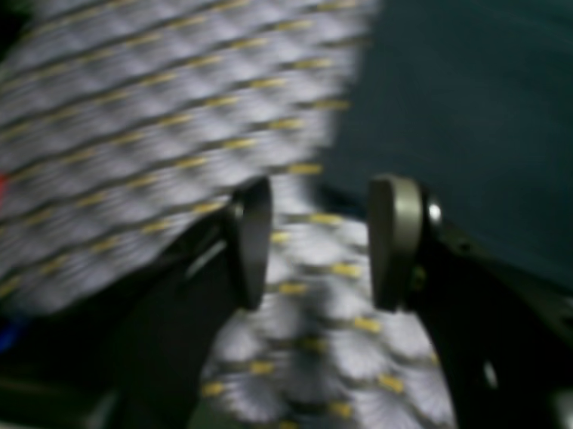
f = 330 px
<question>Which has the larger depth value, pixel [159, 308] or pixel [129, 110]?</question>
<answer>pixel [129, 110]</answer>
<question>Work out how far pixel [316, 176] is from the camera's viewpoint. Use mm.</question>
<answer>171</answer>
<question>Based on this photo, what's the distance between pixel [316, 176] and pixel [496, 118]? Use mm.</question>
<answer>101</answer>
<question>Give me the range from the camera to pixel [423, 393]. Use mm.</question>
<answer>141</answer>
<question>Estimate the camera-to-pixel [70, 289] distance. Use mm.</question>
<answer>178</answer>
